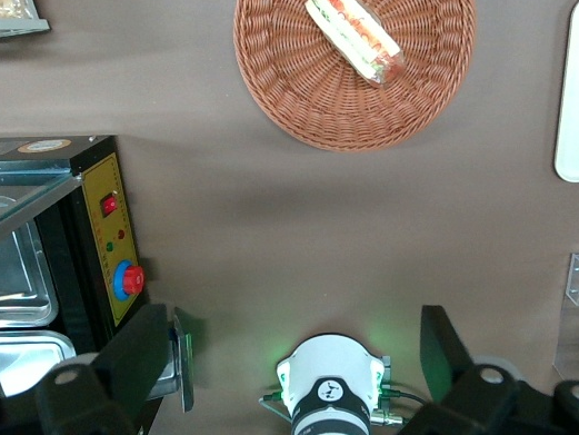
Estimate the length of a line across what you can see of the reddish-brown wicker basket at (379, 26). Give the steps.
True span ≈ 28.8 cm
Opposite edges: (235, 26), (473, 26)
Apparent span = 473 - 235 = 238 px
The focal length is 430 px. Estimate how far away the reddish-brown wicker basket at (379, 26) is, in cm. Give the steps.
Distance = focal length * true span / apparent span = 430 * 28.8 / 238 = 52.0 cm
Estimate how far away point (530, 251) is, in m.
0.688
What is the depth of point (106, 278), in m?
0.576
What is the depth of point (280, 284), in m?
0.709
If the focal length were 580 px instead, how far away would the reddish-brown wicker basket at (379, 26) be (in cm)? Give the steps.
Distance = focal length * true span / apparent span = 580 * 28.8 / 238 = 70.2 cm
